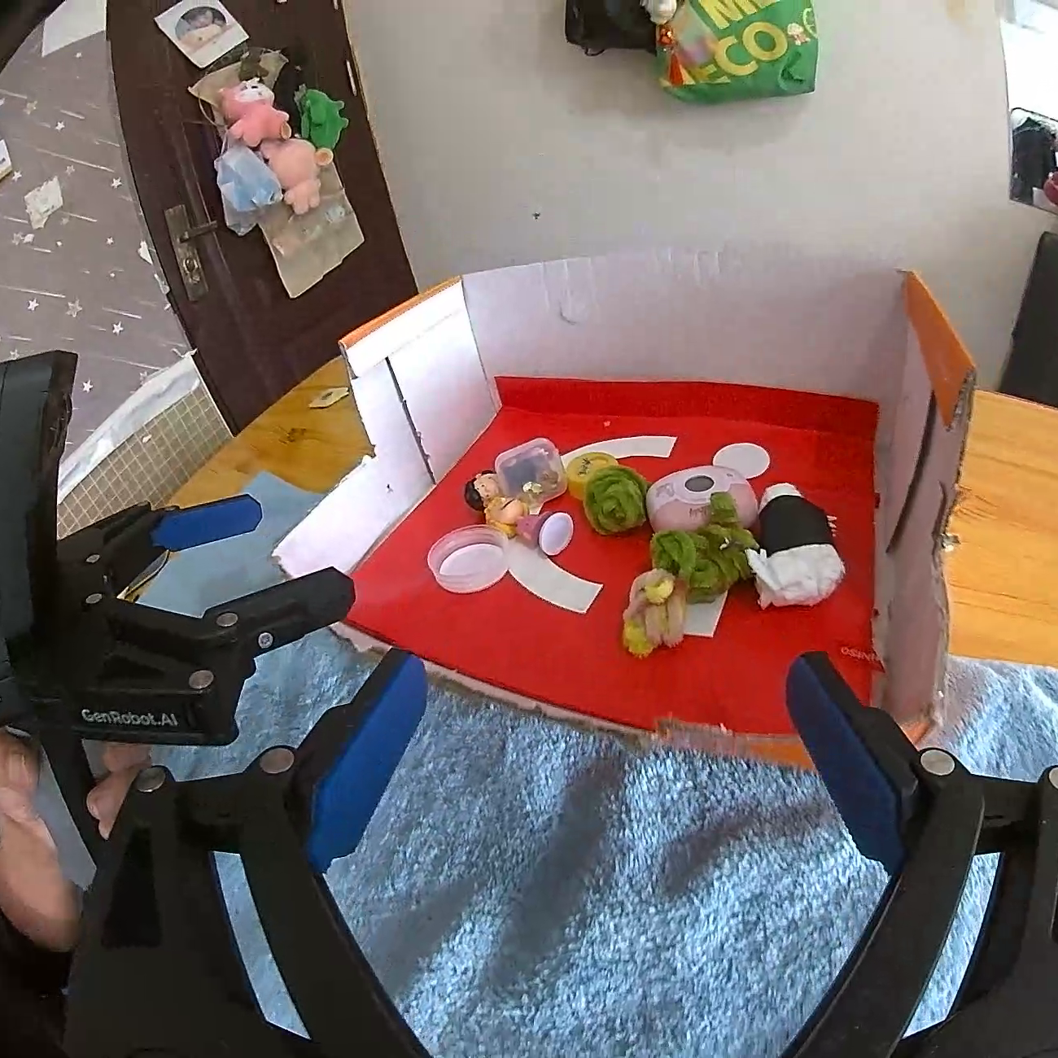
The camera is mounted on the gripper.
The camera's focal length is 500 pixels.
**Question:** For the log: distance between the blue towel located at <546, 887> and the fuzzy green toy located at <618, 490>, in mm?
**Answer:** ~167 millimetres

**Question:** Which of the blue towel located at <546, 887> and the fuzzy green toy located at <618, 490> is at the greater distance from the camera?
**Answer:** The fuzzy green toy is the more distant one.

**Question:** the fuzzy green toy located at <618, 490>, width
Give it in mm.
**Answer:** 29 millimetres or so.

